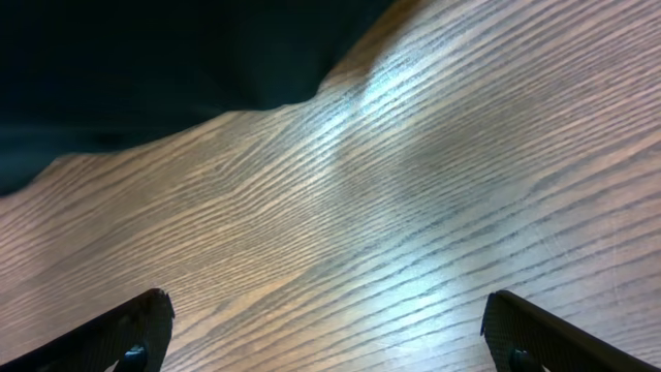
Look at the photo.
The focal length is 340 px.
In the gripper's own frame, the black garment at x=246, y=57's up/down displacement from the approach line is 5.8 cm up.
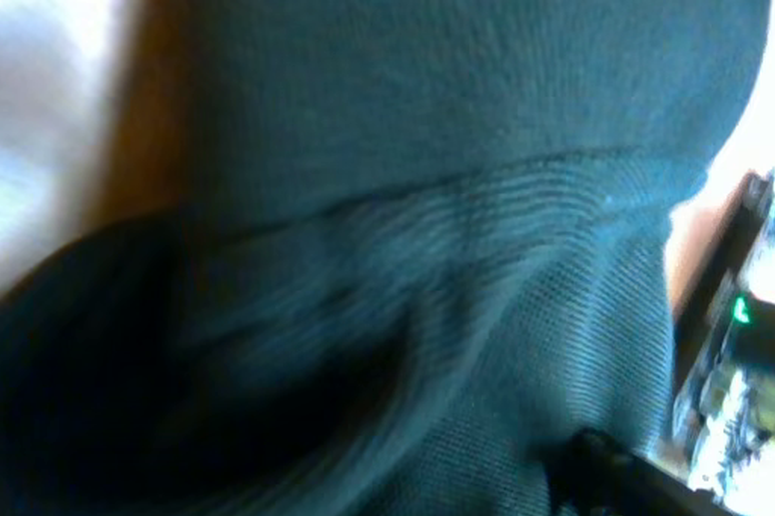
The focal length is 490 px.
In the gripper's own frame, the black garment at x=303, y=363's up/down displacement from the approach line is 2.1 cm up.
